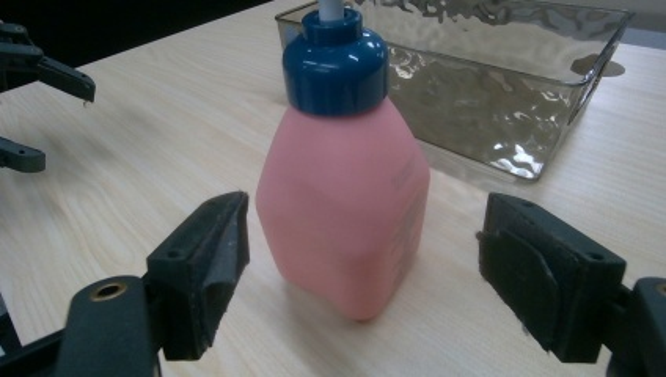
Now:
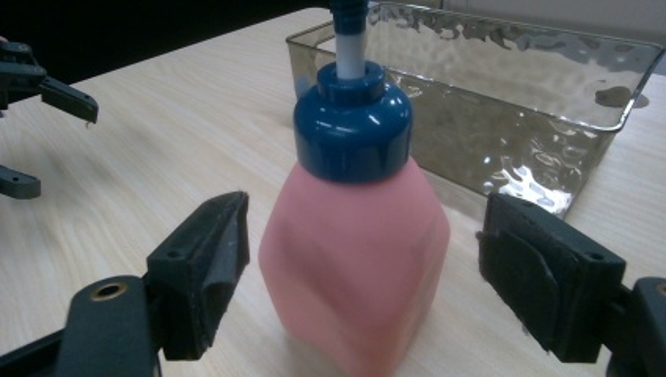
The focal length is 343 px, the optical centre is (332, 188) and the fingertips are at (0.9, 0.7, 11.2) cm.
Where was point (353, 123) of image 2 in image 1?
[335, 60]
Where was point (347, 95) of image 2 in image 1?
[329, 34]
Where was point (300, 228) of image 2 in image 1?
[292, 166]
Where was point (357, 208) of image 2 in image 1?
[341, 140]
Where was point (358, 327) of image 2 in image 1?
[348, 254]
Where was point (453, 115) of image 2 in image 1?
[437, 83]
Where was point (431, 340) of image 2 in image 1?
[417, 282]
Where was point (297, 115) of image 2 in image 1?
[286, 58]
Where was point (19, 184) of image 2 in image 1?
[25, 157]
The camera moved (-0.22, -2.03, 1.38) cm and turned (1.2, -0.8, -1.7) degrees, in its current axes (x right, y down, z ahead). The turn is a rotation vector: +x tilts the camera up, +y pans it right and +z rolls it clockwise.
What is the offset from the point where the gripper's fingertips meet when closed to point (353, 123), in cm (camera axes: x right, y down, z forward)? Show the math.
Same point in image 1: (335, 60)
Lens distortion: small
With the camera's turn undone = (335, 60) rotated by (-1.2, 0.8, 1.7) degrees = (343, 68)
Shift in y = 68 - 123 = -55 px
Pixels from centre = 68 - 188 = -120 px
Depth = (focal length * move down - pixels from centre * move ahead) / shift = (343 * (-2.03) - (-120) * 1.38) / (-55) = (-696.29 - (-165.6)) / (-55) = -530.69 / (-55) = 9.6 cm
Right of the camera = (x - centre x) * depth / focal length = (353 - 332) * 9.6 / 343 = 0.6 cm
Down from the camera = (y - centre y) * depth / focal length = (123 - 188) * 9.6 / 343 = -1.8 cm
From the fingertips = (right, down, depth) - fingertips = (0.6, -1.8, 9.6) - (0.9, 0.7, 11.2) = (-0.3, -2.5, -1.6) cm
Between the fingers? no
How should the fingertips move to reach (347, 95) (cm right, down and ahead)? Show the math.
Same point in image 1: (329, 34)
Lens distortion: small
With the camera's turn undone = (329, 34) rotated by (-1.2, 0.8, 1.7) degrees = (338, 43)
Shift in y = 43 - 95 = -52 px
Pixels from centre = 43 - 188 = -145 px
Depth = (focal length * move down - pixels from centre * move ahead) / shift = (343 * (-2.03) - (-145) * 1.38) / (-52) = (-696.29 - (-200.1)) / (-52) = -496.19 / (-52) = 9.5 cm
Right of the camera = (x - centre x) * depth / focal length = (347 - 332) * 9.5 / 343 = 0.4 cm
Down from the camera = (y - centre y) * depth / focal length = (95 - 188) * 9.5 / 343 = -2.6 cm
From the fingertips = (right, down, depth) - fingertips = (0.4, -2.6, 9.5) - (0.9, 0.7, 11.2) = (-0.5, -3.3, -1.7) cm
Between the fingers? no
